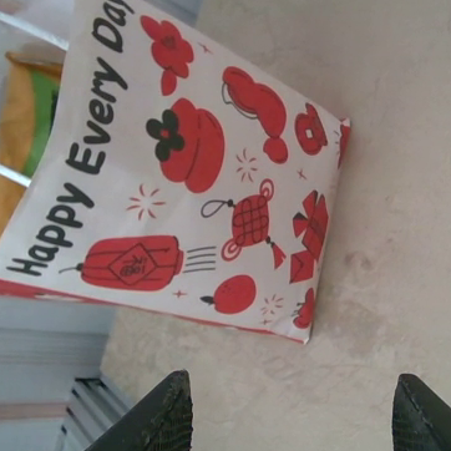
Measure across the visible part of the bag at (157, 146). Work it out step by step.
Actual size ≈ 18.0 cm
Edge pixels: (126, 304), (181, 24)
Size in pixels = √((181 − 126)² + (304 − 24)²) = 285 px
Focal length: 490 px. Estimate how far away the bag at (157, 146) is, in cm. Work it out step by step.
Distance from the camera = focal length × actual size ÷ size in pixels = 490 × 18.0 ÷ 285 = 30.9 cm
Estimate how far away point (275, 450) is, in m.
0.435
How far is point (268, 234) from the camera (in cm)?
35.6
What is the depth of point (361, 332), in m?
0.396
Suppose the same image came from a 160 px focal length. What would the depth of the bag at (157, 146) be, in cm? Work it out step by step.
Distance from the camera = focal length × actual size ÷ size in pixels = 160 × 18.0 ÷ 285 = 10.1 cm
